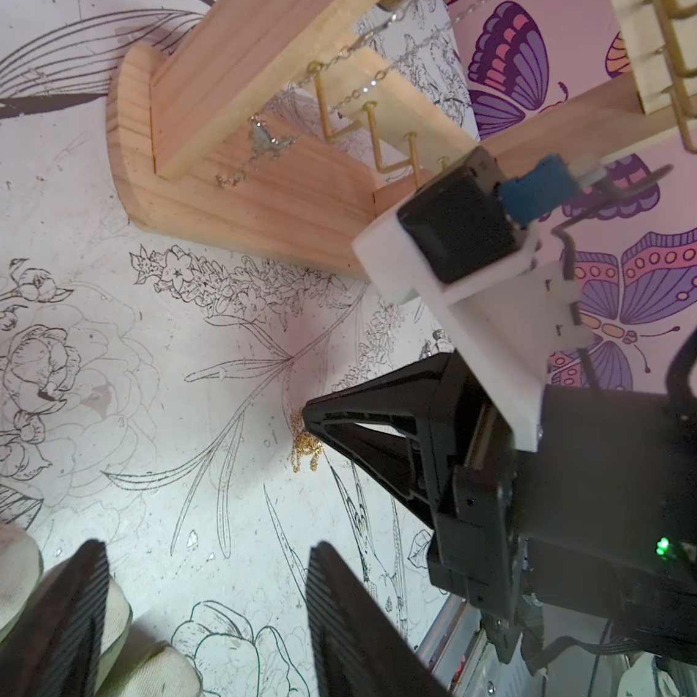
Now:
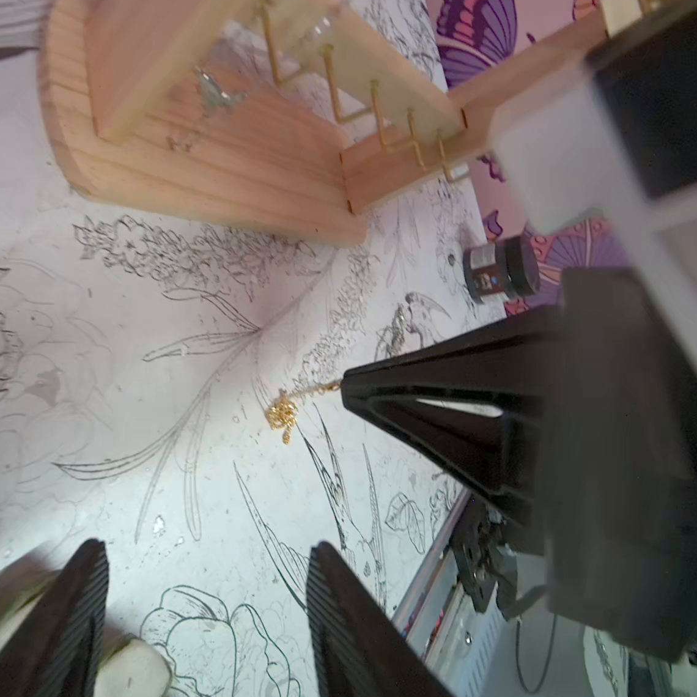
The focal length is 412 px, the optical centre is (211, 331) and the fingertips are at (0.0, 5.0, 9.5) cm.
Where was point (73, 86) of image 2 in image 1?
[137, 129]
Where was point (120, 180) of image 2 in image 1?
[173, 214]
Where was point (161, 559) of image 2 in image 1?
[193, 573]
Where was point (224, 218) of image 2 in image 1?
[263, 251]
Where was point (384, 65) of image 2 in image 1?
[422, 118]
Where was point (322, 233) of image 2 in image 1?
[353, 268]
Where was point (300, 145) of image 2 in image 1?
[337, 185]
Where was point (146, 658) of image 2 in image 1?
[179, 666]
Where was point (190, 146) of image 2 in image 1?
[236, 184]
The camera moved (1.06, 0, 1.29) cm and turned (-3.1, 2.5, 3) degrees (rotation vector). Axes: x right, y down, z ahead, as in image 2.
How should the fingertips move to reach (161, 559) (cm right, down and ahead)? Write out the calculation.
Same point in image 1: (193, 573)
Lens distortion: small
With the camera's turn undone = (193, 573) rotated by (3.1, -2.5, -3) degrees = (188, 545)
Parallax in x = 188 − 161 = 27 px
Pixels from centre = 188 − 211 = -23 px
Depth = (focal length × move right − pixels from centre × move ahead) / parallax = (412 × 1.06 − (-23) × 1.29) / 27 = (436.72 − (-29.67)) / 27 = 466.39 / 27 = 17.3 cm
Right of the camera ≈ -2.1 cm
Down from the camera ≈ 9.0 cm
Offset = (right, down, depth) − fingertips = (-2.1, 9.0, 17.3) − (0.0, 5.0, 9.5) = (-2.1, 4.0, 7.8) cm
Is that point where the fingertips would close? no
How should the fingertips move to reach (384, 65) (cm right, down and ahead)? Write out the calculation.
Same point in image 1: (422, 118)
Lens distortion: small, but non-square pixels can throw off triangulation
Depth by eye ≈ 18.5 cm
Right of the camera ≈ 7.8 cm
Down from the camera ≈ -11.2 cm
Offset = (right, down, depth) − fingertips = (7.8, -11.2, 18.5) − (0.0, 5.0, 9.5) = (7.8, -16.2, 9.0) cm
Is that point where the fingertips would close? no
